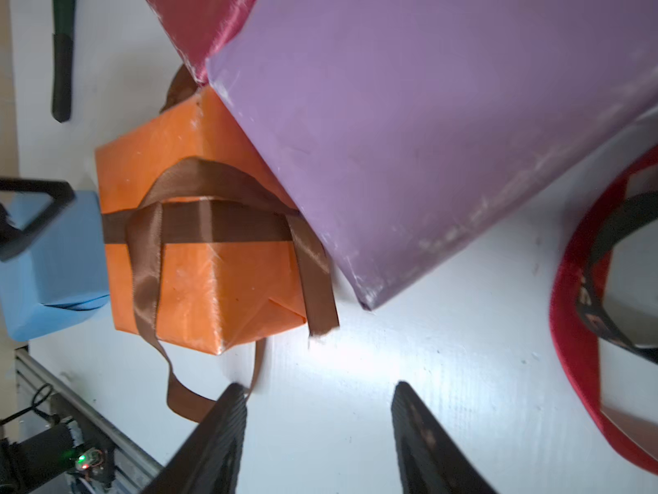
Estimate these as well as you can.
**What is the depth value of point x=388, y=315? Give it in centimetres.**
18.7cm

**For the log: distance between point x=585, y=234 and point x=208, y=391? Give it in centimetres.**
31.5cm

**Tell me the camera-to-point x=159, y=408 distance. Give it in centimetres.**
32.1cm

